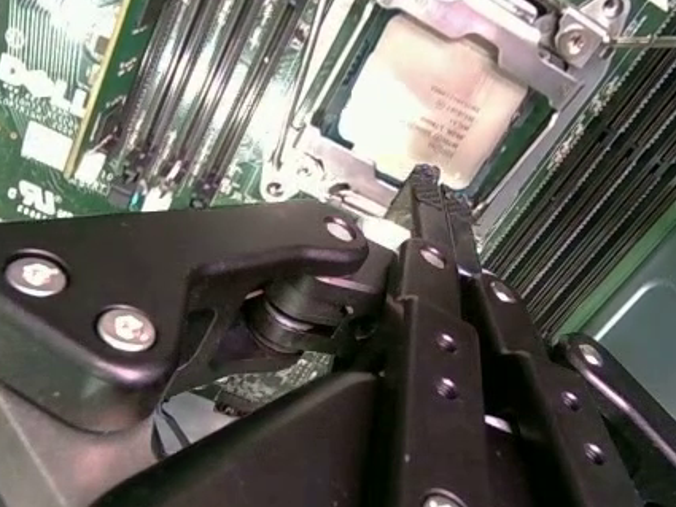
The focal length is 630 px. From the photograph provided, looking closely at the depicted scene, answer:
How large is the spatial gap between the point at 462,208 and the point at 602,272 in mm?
80

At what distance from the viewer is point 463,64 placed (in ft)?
0.551

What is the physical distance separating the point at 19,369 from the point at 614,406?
0.090 m

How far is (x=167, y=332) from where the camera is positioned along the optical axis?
75 mm

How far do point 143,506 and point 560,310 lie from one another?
18.3cm

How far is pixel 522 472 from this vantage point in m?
0.083

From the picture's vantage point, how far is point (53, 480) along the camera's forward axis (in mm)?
65

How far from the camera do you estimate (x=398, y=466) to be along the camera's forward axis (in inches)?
2.60

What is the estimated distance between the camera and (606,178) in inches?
7.45

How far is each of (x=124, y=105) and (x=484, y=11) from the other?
101 mm

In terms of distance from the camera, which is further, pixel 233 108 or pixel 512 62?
pixel 233 108

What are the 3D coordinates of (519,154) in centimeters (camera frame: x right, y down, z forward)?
(5.4, -3.0, 18.6)

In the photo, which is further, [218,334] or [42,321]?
[218,334]

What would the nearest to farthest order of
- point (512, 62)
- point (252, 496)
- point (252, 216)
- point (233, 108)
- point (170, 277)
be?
point (252, 496) → point (170, 277) → point (252, 216) → point (512, 62) → point (233, 108)

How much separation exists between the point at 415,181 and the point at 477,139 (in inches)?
1.31

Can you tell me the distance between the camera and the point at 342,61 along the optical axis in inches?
6.88

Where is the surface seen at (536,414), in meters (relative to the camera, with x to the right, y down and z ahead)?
(0.028, 0.023, 0.087)

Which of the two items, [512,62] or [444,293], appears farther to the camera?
[512,62]

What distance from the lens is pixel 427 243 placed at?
12.4 cm

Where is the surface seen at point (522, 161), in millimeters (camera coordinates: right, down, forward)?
(56, -28, 188)

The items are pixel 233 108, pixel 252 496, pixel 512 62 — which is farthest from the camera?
pixel 233 108

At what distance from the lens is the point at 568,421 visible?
0.281 ft

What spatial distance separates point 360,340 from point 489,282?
3.0 cm
